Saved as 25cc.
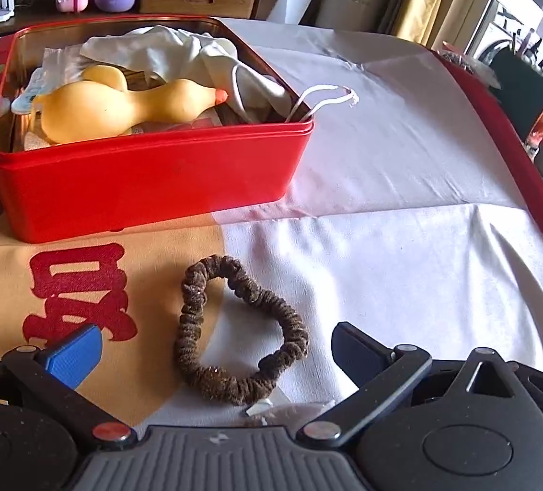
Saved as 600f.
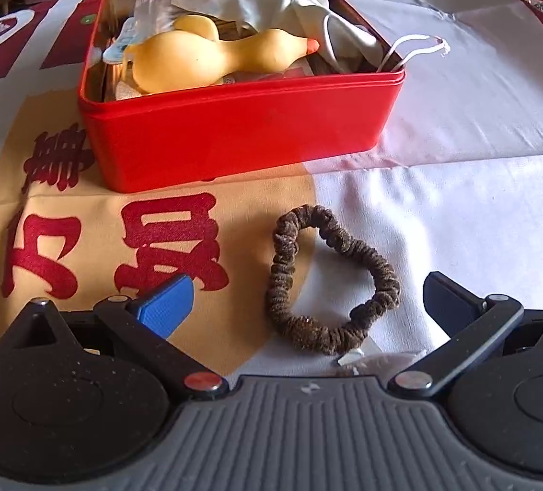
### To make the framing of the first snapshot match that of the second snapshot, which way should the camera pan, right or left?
left

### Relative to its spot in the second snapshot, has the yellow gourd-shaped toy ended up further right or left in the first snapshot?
left

